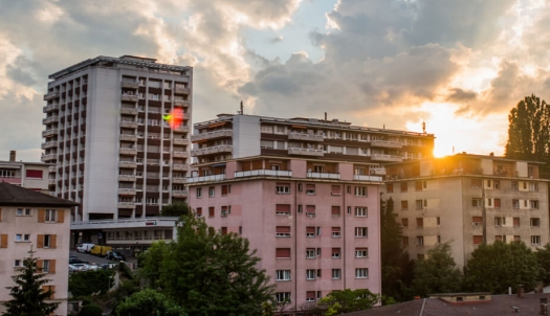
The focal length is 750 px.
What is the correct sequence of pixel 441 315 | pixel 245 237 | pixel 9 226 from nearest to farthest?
pixel 441 315, pixel 9 226, pixel 245 237

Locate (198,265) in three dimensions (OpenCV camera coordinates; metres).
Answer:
(-6.29, 8.84, 61.13)

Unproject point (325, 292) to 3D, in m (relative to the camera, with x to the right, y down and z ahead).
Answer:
(5.20, 13.93, 77.07)

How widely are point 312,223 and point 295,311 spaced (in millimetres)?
9655

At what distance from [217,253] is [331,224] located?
2049 cm

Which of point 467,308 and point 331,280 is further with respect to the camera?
point 331,280

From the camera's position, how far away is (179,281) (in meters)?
61.0

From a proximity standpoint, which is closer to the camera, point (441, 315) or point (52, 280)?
point (441, 315)

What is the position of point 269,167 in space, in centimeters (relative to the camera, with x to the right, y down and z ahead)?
(-56, 106, 7920)

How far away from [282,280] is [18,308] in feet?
94.2

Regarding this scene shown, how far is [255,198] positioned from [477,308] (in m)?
28.0

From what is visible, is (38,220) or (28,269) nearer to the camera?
(28,269)

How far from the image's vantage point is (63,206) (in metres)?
66.2

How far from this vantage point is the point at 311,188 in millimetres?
79374

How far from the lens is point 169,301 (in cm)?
5774

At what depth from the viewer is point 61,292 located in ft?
211

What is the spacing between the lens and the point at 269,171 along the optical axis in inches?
3044

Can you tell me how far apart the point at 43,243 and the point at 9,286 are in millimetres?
4660

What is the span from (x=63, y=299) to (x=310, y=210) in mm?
27442

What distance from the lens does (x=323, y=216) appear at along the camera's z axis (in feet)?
261

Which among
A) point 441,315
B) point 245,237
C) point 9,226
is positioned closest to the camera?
point 441,315

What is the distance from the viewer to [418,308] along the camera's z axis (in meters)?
54.5

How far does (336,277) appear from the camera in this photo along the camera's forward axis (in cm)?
7851
